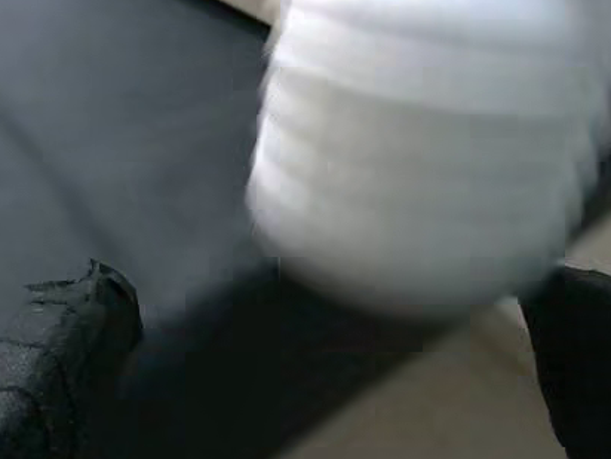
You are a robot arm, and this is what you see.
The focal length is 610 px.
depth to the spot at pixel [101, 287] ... 88mm
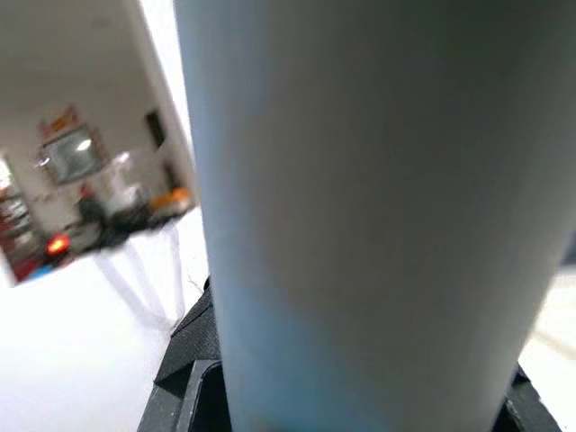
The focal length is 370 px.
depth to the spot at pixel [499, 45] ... 33mm
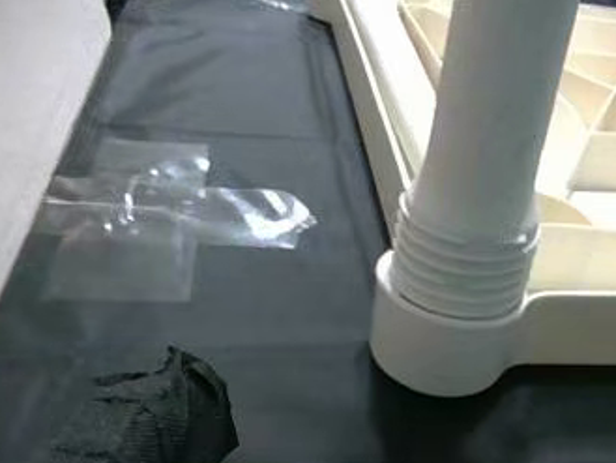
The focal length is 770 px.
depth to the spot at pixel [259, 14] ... 689mm
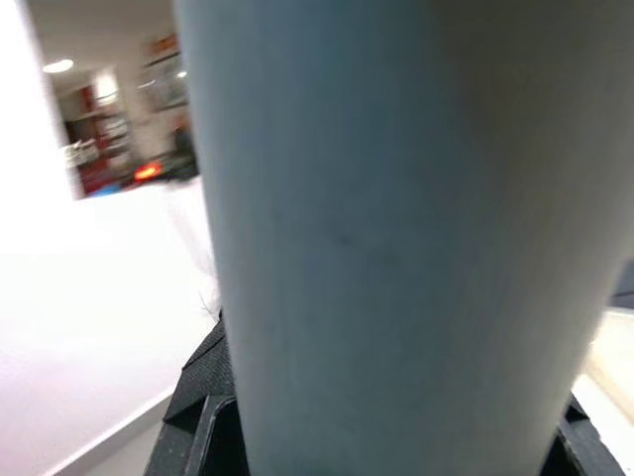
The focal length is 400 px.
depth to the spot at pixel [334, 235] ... 44mm
